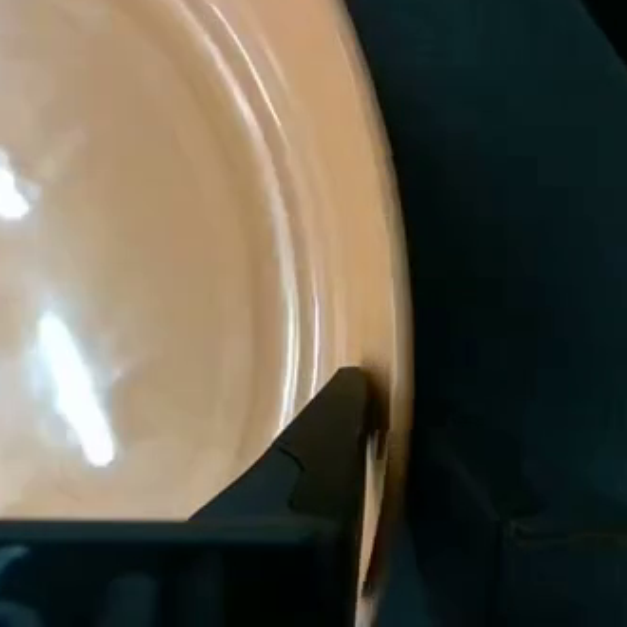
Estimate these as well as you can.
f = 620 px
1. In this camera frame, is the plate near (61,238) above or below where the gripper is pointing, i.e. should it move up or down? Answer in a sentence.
Go up to aim at the plate.
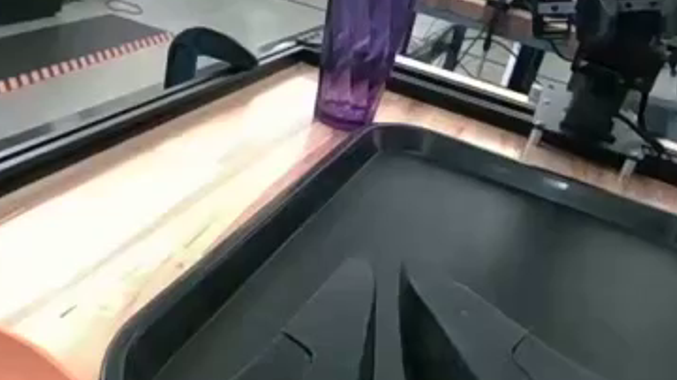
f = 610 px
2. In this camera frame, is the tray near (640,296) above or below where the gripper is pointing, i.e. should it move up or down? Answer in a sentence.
Go down to aim at the tray.
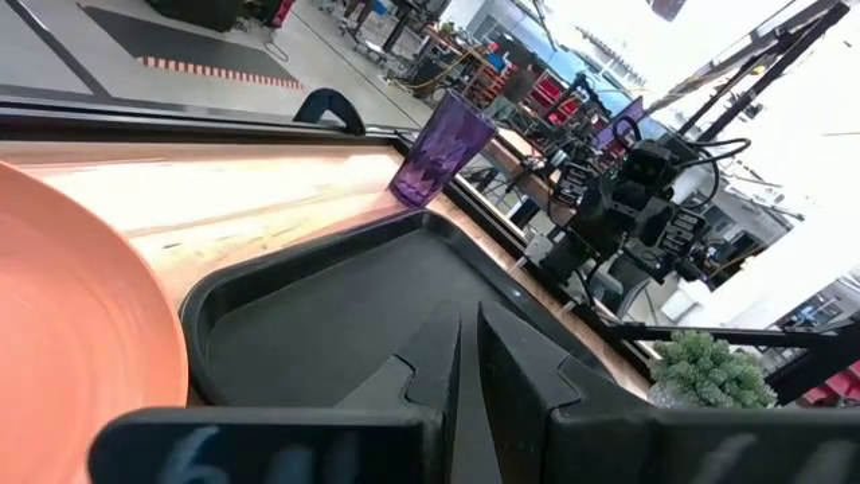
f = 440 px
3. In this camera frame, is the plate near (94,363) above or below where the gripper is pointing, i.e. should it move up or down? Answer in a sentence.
Go down to aim at the plate.
